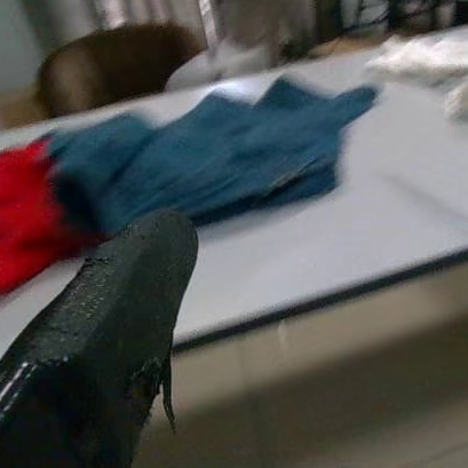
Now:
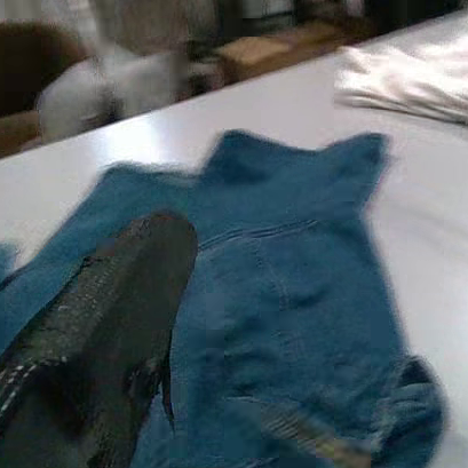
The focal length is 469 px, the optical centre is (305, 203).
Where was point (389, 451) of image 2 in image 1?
[299, 182]
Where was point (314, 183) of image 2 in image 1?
[322, 111]
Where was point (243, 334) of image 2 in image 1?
[256, 156]
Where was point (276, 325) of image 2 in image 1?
[273, 155]
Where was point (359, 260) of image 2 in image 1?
[328, 140]
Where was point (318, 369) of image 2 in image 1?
[284, 164]
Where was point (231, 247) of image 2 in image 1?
[264, 132]
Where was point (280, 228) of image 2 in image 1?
[293, 127]
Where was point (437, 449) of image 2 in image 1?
[323, 190]
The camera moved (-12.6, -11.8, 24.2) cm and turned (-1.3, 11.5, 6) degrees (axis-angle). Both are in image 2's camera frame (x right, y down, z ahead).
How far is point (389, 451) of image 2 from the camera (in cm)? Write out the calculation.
Same point in image 1: (299, 182)
Lens distortion: small
Corrected for the turn = (299, 182) rotated by (1.3, -11.5, -6) degrees = (201, 176)
Disparity in y = 176 − 451 = -275 px
Pixels from centre = 176 − 203 = -27 px
Depth = (focal length × move down − pixels from centre × move ahead) ÷ disparity = (469 × (-11.8) − (-27) × 24.2) ÷ (-275) = (-5534.2 − (-653.4)) ÷ (-275) = -4880.8 ÷ (-275) = 17.7 cm
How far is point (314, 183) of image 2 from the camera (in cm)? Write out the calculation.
Same point in image 1: (322, 111)
Lens distortion: small
Corrected for the turn = (322, 111) rotated by (1.3, -11.5, -6) degrees = (217, 102)
Disparity in x = 217 − 314 = -97 px
Pixels from centre = 217 − 305 = -88 px
Depth = (focal length × move right − pixels from centre × move ahead) ÷ disparity = (469 × (-12.6) − (-88) × 24.2) ÷ (-97) = (-5909.4 − (-2129.6)) ÷ (-97) = -3779.8 ÷ (-97) = 39.0 cm
